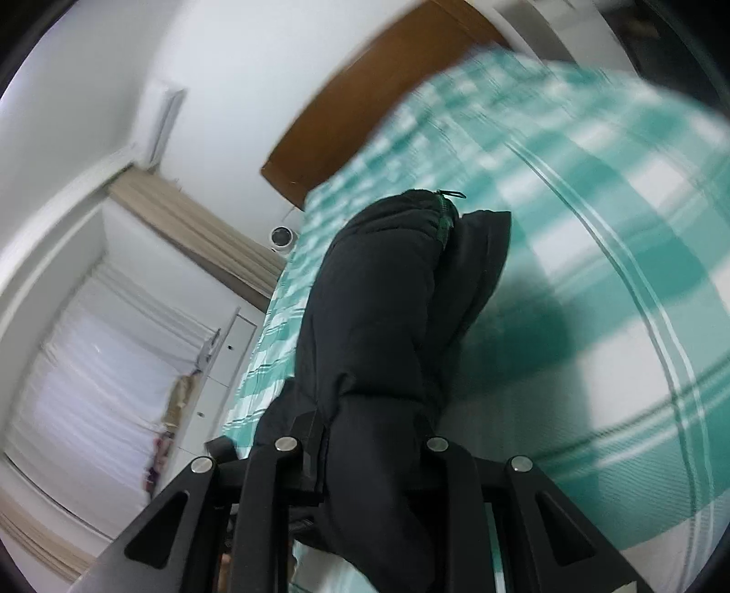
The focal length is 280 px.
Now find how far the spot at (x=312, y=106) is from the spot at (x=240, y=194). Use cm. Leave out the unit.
98.5
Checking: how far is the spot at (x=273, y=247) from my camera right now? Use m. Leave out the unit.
2.157
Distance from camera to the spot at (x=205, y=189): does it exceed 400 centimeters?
nope
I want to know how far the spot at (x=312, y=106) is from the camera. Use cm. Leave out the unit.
136.6
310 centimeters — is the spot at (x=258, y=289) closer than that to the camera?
yep
